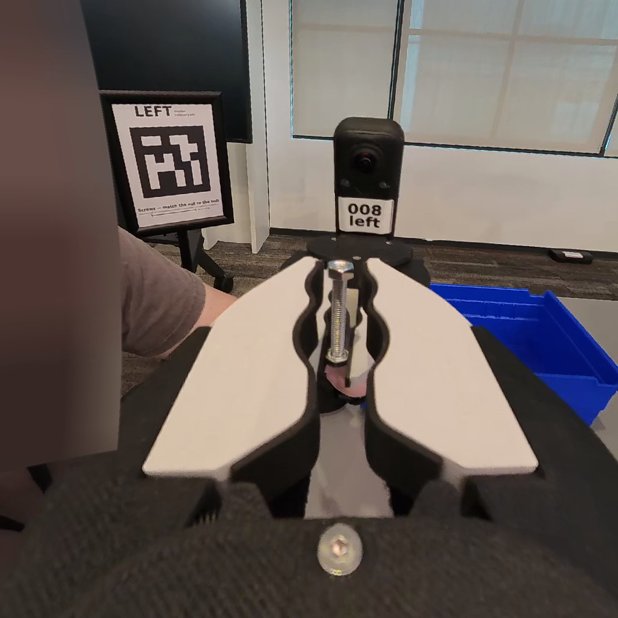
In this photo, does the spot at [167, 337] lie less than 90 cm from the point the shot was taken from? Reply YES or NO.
YES

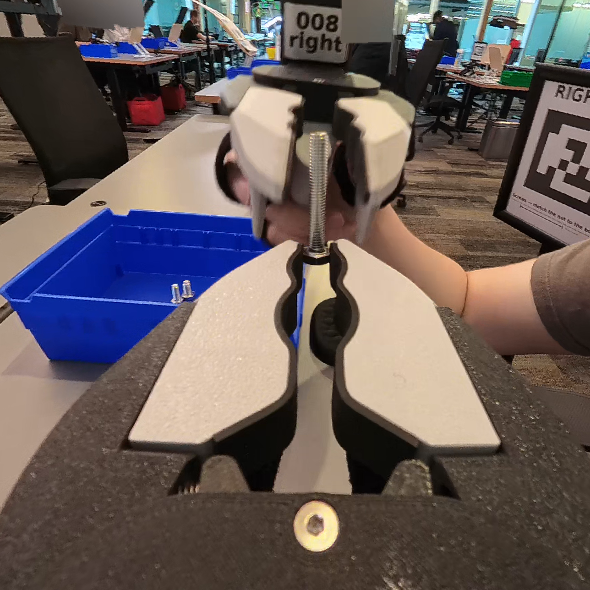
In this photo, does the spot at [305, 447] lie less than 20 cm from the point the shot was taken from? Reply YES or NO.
NO

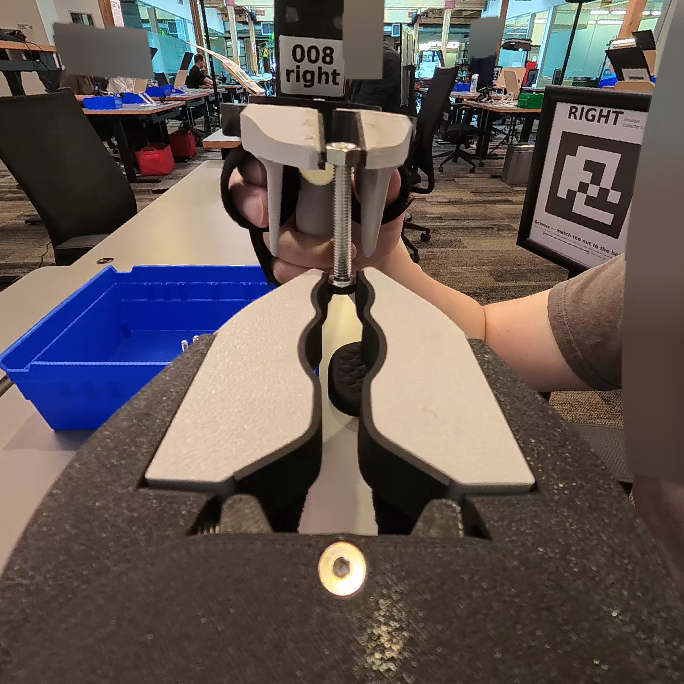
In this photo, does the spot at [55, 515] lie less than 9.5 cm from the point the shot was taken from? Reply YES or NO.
YES

